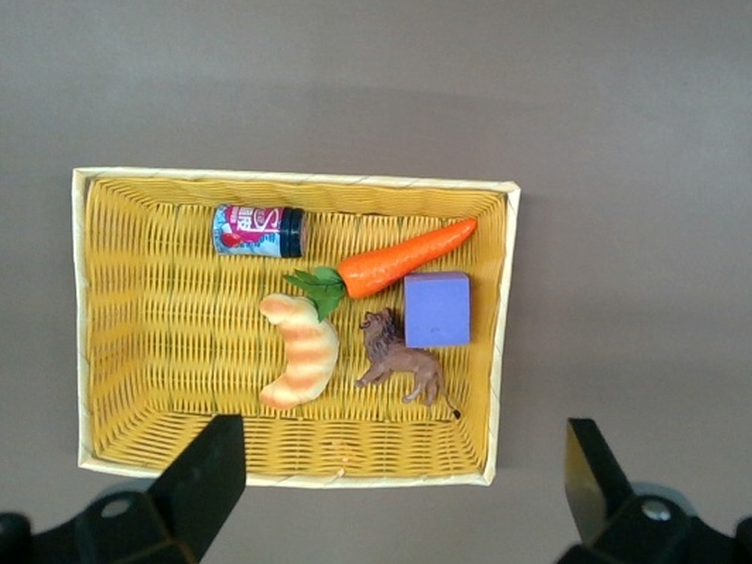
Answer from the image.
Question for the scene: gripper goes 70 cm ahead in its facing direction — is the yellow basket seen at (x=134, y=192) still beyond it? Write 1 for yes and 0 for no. 0
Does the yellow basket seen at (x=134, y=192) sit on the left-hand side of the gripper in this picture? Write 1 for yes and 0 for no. 1
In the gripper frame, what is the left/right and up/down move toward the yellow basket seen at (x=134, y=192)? 27.4 cm left and 5.5 cm up
